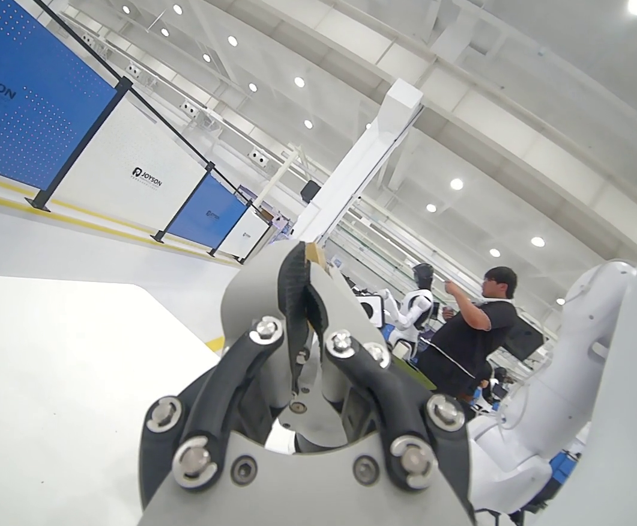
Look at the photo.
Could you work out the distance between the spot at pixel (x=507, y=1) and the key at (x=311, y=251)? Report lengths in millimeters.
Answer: Roughly 6071 mm in a straight line.
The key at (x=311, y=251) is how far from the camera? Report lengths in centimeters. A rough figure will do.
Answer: The camera is 15 cm from the key at (x=311, y=251).
